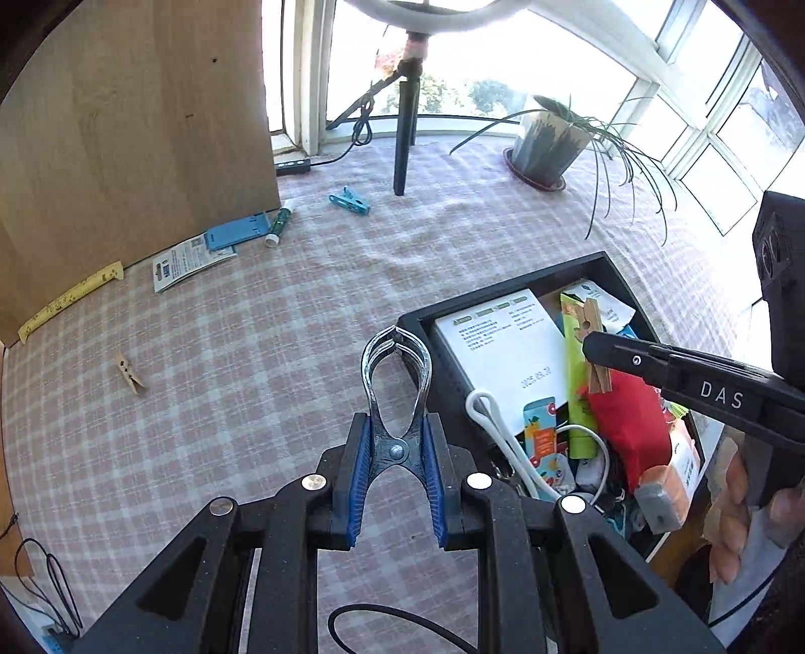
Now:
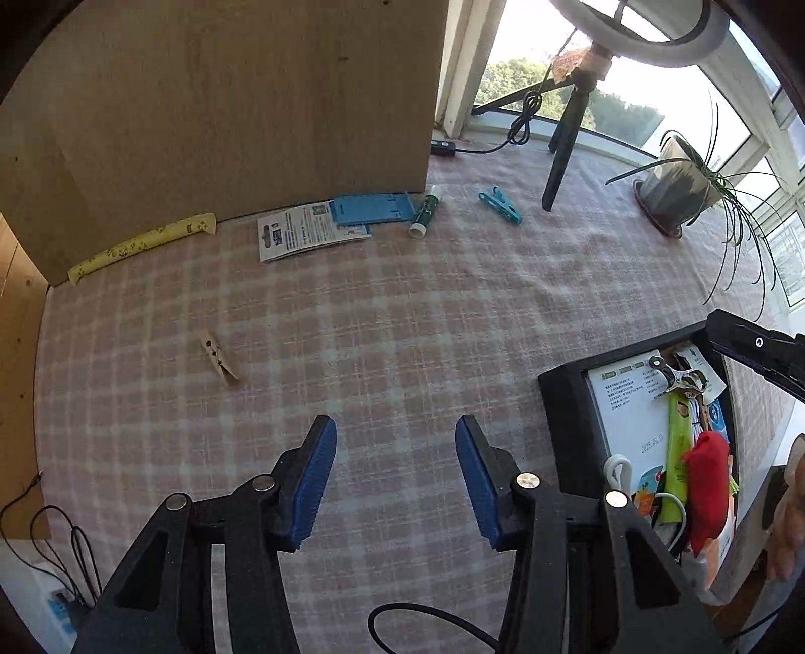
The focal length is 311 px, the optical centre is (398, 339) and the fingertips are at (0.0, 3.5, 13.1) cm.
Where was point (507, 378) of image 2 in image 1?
[360, 346]
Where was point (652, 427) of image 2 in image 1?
[534, 362]
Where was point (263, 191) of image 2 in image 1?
[154, 236]
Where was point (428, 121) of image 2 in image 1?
[267, 149]
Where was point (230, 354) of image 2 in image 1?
[138, 370]
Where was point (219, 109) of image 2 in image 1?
[111, 177]
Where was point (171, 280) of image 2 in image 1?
[94, 323]
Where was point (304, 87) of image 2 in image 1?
[167, 147]
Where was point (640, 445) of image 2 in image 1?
[519, 381]
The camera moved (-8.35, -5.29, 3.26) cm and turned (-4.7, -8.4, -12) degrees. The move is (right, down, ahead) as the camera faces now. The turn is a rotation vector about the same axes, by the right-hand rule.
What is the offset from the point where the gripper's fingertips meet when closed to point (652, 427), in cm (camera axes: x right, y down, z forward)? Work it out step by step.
Same point in image 1: (534, 362)
Lens distortion: too large to triangulate
Estimated depth ~ 20.6 cm
Right of the camera ~ 23.5 cm
Down from the camera ~ 8.2 cm
From the fingertips = (right, down, depth) - fingertips = (23.5, 8.2, 20.6) - (0.0, 3.5, 13.1) = (23.5, 4.7, 7.5) cm
Between the fingers? no
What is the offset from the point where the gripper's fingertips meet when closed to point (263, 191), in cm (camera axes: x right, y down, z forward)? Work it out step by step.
Same point in image 1: (154, 236)
Lens distortion: too large to triangulate
Estimated depth ~ 25.5 cm
Right of the camera ~ -13.0 cm
Down from the camera ~ -14.3 cm
From the fingertips = (right, down, depth) - fingertips = (-13.0, -14.3, 25.5) - (0.0, 3.5, 13.1) = (-13.0, -17.8, 12.4) cm
Between the fingers? no
